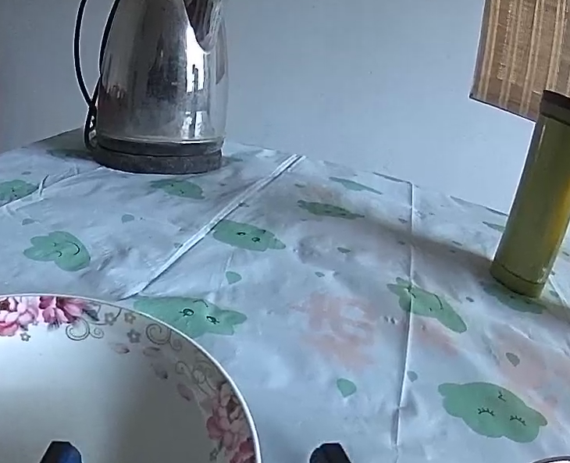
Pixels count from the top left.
[request] Check: the point at (426, 271) nearer than 0.3 meters to camera? (Y/N)
[reply] N
[request] Does the point at (147, 276) appear deeper in the image than the point at (492, 40)? (Y/N)
[reply] N
[request] So how far away from us is the point at (435, 47) in this picture?
[reply] 1.57 meters
[request] How far is the point at (19, 118) from me, looking through this camera?
[reply] 2.06 meters
[request] How far does the camera sit from the point at (191, 444)?
[reply] 0.16 meters
[request] What depth would a depth sensor at the camera report for the point at (518, 105)?
[reply] 1.59 meters
[request] What distance separates the point at (435, 47) from the point at (19, 118)?
[reply] 1.87 meters
